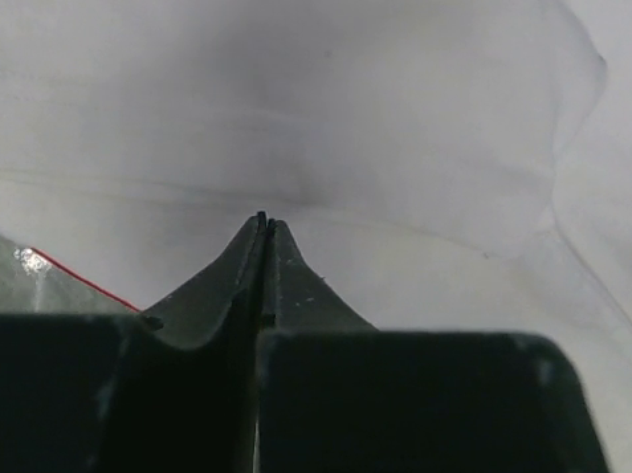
1. fingertips to the white cloth at (612, 276) under 9 cm? Yes or no?
no
